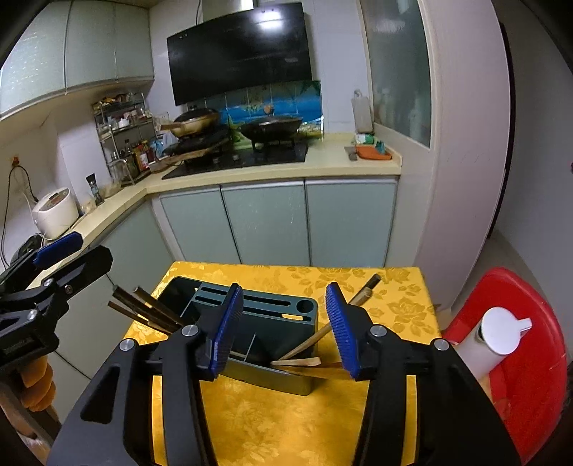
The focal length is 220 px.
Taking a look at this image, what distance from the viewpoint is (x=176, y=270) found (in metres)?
0.557

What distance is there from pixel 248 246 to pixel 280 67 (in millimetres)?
972

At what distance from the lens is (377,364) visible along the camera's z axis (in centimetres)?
6.0

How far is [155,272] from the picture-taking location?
1.052m

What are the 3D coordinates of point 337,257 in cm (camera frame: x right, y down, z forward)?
(25.9, 10.8, 105.4)

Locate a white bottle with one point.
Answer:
(498, 341)

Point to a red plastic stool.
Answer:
(523, 362)

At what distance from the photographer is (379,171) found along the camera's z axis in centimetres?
77.9

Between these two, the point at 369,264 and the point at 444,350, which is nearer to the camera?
the point at 444,350

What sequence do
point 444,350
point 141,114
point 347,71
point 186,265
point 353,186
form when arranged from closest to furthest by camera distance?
point 444,350 → point 186,265 → point 353,186 → point 347,71 → point 141,114

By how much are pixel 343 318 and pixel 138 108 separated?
66.07 inches

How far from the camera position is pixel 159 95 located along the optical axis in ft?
3.759

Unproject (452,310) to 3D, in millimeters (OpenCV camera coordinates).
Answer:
(810, 363, 784)

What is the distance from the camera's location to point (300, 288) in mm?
465

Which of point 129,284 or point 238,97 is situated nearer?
point 129,284

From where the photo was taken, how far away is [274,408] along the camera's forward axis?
25.8cm

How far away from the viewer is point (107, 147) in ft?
3.156

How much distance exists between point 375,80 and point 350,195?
0.715 metres

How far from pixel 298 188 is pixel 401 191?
420mm
